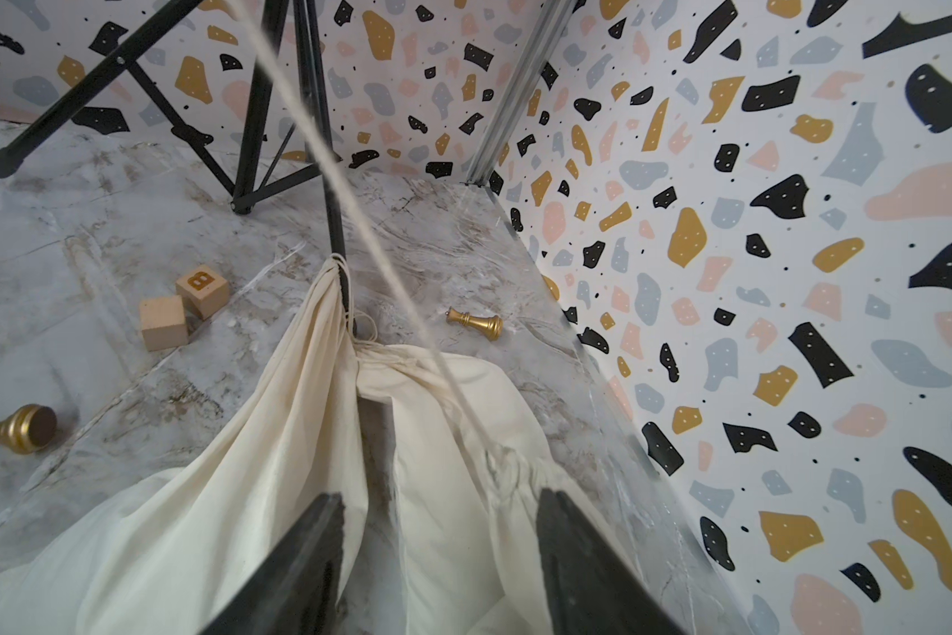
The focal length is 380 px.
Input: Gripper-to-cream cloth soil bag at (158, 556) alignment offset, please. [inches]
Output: Left by 5.1 inches, then down by 3.4 inches.
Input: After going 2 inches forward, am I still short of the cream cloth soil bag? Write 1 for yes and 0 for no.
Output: 0
